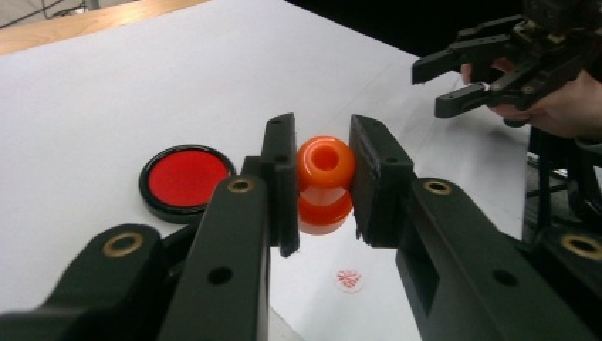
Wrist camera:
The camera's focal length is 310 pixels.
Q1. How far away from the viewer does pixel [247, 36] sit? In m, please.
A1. About 0.424 m from the camera.

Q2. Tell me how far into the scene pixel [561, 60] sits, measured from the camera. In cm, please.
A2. The depth is 24.8 cm.

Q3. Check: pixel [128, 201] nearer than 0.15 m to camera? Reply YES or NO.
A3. NO

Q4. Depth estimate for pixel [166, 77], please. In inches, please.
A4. Pixel [166, 77] sits about 12.8 in away.

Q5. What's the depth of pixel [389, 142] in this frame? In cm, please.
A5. Its depth is about 9.0 cm.

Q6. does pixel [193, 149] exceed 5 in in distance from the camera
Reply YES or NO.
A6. YES

